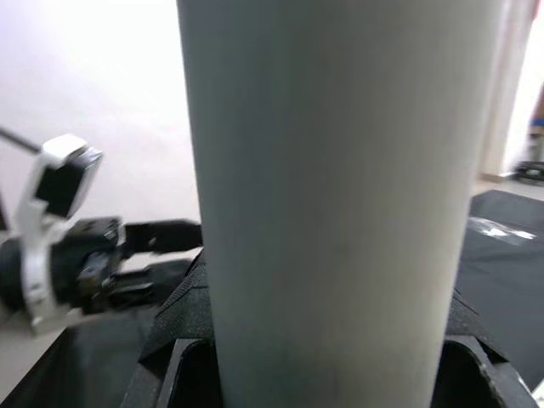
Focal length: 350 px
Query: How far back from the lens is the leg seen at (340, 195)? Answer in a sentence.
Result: From the lens, the leg seen at (340, 195) is about 4.7 cm away.
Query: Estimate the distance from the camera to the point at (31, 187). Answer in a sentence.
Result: In this image, the depth of the point at (31, 187) is roughly 20.6 cm.
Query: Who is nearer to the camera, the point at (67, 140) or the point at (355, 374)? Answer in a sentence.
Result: In this photo, of the point at (67, 140) and the point at (355, 374), the one closer to the camera is the point at (355, 374).
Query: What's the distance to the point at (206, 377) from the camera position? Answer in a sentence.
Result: The camera sees the point at (206, 377) at a depth of 6.3 cm.
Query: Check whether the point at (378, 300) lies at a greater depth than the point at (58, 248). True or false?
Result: False.
